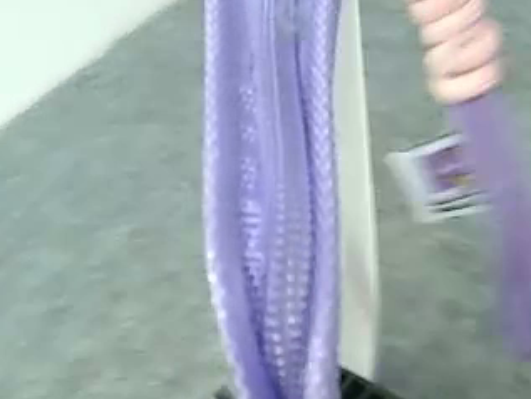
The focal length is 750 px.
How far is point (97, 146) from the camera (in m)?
0.47
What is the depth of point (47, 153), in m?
0.48
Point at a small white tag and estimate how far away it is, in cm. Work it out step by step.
Location: (433, 171)
Edge pixels: (405, 194), (469, 169)
Apparent size = sqrt((469 - 405)^2 + (194 - 169)^2) = 69 px
Actual size ≈ 3.4 cm
Depth = focal length * actual size / apparent size = 750 * 3.4 / 69 = 37.0 cm
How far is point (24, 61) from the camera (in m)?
0.50
